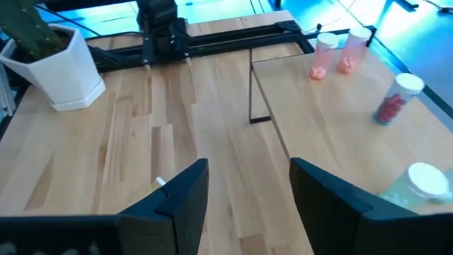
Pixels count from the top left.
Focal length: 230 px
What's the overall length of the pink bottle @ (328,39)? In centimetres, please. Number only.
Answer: 6.4
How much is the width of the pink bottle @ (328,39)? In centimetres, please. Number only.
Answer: 2.4
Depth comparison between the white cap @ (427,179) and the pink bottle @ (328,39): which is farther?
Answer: pink bottle
